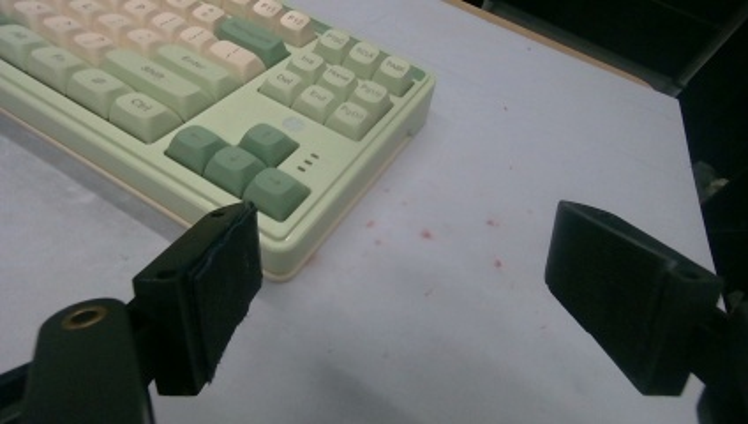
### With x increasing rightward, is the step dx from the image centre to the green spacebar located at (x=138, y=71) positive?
no

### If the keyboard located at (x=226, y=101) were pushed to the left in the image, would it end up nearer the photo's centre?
no

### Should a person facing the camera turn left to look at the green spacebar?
no

